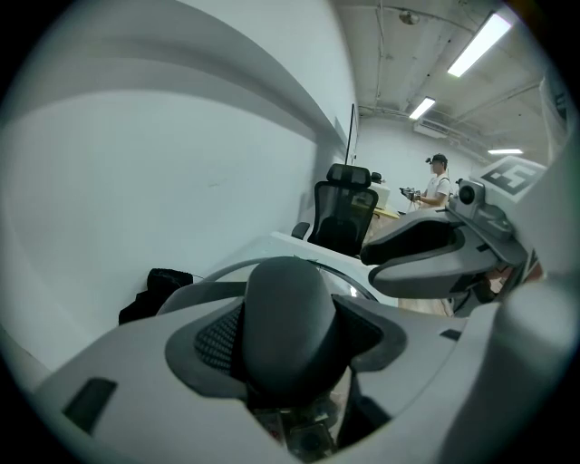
I'd like to know the distance between the surface at [402, 164] and the surface at [346, 117].
It's about 343.6 cm.

Checking: how far is the surface at [346, 117] from my camera right now?
Approximately 143.7 cm.

the depth at the surface at [402, 164]?
I'd say 331.6 cm.

Let me know the depth of the surface at [392, 289].
7.7 cm or so.

What is the depth value of the surface at [335, 298]?
Close to 9.8 cm.

Depth estimate for the surface at [285, 192], please.
Depth: 90.1 cm.

As seen in the photo, which lies farther from the camera: the surface at [369, 250] or the surface at [362, 140]?
It's the surface at [362, 140].

The surface at [335, 298] to the surface at [392, 289], how far?
4.3 cm

